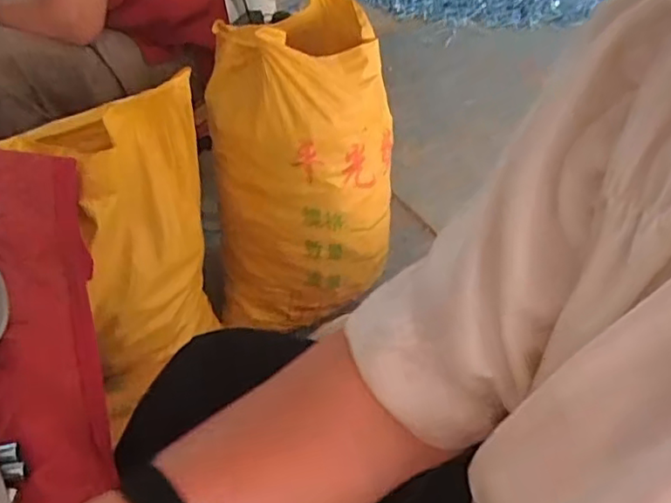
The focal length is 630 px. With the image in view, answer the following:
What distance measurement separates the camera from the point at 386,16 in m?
2.100

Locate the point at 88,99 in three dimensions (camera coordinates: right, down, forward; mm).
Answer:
(-376, -231, 940)

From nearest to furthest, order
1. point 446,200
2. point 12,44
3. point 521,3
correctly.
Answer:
point 12,44
point 446,200
point 521,3

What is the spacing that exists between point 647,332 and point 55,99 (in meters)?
0.889

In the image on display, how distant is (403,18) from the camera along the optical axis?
6.871 ft

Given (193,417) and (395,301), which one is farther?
(193,417)

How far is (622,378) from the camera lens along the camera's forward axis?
0.235 metres

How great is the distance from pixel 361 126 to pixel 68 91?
0.434m

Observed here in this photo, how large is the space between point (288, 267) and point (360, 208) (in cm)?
14.6

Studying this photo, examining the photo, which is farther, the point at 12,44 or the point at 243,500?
the point at 12,44

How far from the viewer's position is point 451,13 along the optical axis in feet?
6.738

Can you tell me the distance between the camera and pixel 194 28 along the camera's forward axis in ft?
3.346

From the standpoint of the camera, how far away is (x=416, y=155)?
4.842 feet

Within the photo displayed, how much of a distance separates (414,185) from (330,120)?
1.570 feet

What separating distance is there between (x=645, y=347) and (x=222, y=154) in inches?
31.26

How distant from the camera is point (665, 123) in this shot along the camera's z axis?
0.708 feet

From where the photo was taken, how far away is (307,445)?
0.329m

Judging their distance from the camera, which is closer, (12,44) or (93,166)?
(93,166)

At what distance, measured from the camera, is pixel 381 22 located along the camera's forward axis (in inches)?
81.71

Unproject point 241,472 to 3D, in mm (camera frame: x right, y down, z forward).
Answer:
(-47, 109, 316)

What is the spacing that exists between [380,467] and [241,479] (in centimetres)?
7.9

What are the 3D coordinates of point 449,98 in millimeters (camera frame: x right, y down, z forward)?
(351, -472, 1953)

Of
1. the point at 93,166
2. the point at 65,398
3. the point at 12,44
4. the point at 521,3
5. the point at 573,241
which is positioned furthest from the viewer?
the point at 521,3
